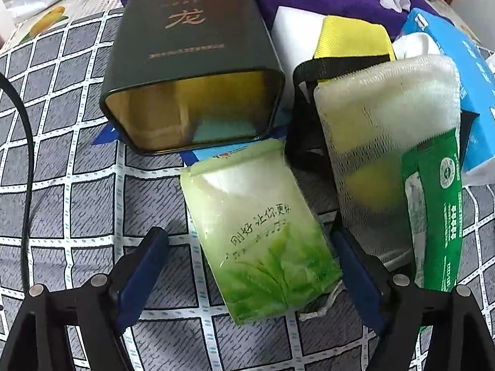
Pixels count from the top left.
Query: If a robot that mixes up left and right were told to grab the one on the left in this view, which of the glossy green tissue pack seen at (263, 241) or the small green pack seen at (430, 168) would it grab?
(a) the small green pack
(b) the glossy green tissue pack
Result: a
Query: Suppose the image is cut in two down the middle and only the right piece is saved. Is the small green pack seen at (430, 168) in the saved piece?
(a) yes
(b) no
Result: a
